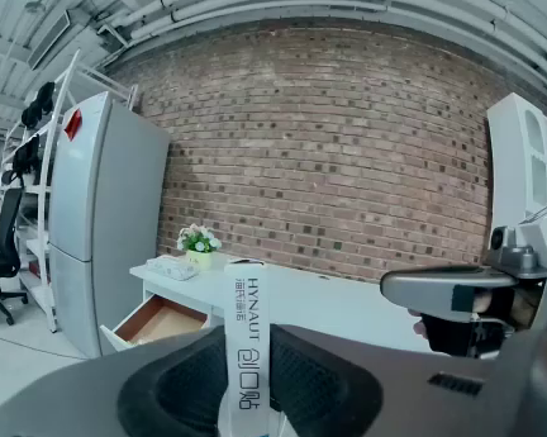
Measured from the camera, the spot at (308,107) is 1.07 m away.
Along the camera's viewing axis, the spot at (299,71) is 1.08 m out.
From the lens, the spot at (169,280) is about 0.58 m away.
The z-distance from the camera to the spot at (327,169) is 1.05 m.
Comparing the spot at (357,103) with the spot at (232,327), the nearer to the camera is the spot at (232,327).
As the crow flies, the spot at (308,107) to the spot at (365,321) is 1.12 m.
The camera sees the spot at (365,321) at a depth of 0.59 m.
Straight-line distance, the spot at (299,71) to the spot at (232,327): 1.41 m.
